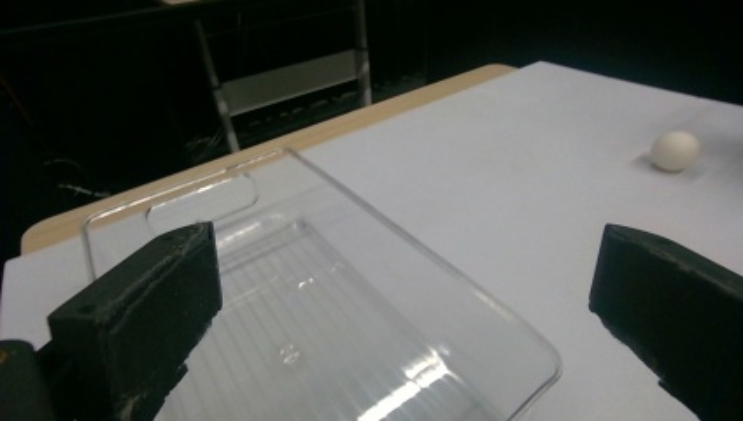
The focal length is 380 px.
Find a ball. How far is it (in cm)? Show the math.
Pixel: (675, 151)
Opposite edges: (676, 132), (676, 171)
Size in the image = 171 - 132 = 39 px
Actual size ≈ 3.9 cm
Distance = focal length · actual size / size in the image = 380 · 3.9 / 39 = 38.0 cm
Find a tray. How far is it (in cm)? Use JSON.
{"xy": [307, 290], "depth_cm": 29.9}
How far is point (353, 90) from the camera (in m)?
2.492
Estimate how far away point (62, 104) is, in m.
1.293
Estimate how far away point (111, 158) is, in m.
1.410
